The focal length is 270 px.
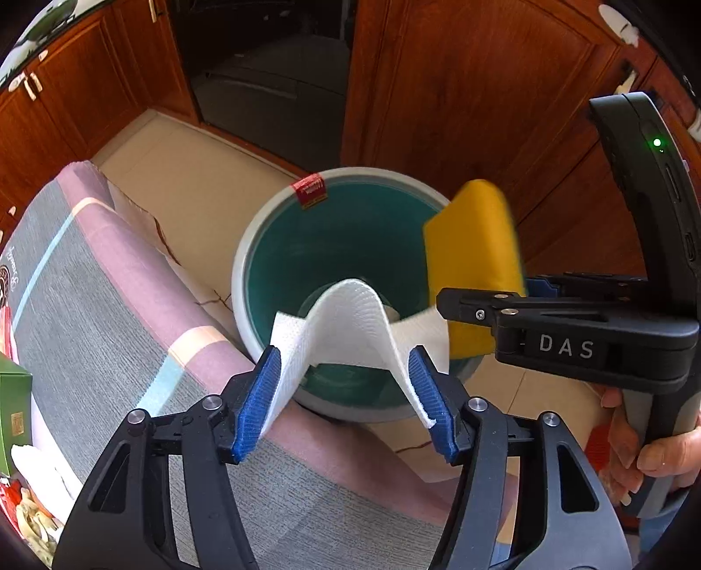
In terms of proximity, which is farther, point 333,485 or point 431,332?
point 431,332

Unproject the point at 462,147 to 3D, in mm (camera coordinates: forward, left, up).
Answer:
(350, -184, 212)

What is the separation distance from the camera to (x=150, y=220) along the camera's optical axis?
413 mm

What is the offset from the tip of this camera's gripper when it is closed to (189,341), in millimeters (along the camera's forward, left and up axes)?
(8, 90, 2)

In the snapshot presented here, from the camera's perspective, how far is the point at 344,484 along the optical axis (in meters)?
0.115

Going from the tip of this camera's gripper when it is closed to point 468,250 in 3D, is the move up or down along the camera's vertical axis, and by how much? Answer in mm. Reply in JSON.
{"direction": "up", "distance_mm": 57}

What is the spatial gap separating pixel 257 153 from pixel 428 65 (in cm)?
57.3

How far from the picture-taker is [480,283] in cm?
14.7

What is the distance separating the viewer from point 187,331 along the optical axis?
0.464 feet

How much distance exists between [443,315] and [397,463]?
11.1 cm

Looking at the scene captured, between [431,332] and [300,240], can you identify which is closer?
[431,332]

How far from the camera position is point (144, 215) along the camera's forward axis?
0.399m

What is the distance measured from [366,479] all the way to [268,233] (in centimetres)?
21.4

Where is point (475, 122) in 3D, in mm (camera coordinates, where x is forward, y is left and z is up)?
(300, -189, 231)

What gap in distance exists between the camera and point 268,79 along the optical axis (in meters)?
0.437

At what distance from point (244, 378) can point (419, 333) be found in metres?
0.107

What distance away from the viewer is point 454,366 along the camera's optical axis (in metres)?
0.206

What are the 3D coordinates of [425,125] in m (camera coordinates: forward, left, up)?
(0.358, -0.130, 0.251)

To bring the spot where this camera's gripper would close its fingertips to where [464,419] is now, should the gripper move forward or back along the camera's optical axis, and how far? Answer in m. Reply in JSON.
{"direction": "back", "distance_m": 0.064}

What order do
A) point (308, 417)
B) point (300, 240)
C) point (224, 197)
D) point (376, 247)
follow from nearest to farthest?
point (308, 417), point (300, 240), point (376, 247), point (224, 197)

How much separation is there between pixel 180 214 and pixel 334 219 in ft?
2.165

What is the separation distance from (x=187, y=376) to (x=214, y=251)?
2.089ft

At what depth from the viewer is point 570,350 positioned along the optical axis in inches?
2.38

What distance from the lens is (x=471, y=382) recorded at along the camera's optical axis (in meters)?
0.612

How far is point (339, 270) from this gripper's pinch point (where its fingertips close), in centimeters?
28.0

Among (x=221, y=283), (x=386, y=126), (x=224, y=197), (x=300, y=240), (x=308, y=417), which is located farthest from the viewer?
(x=224, y=197)

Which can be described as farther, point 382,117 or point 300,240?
point 382,117
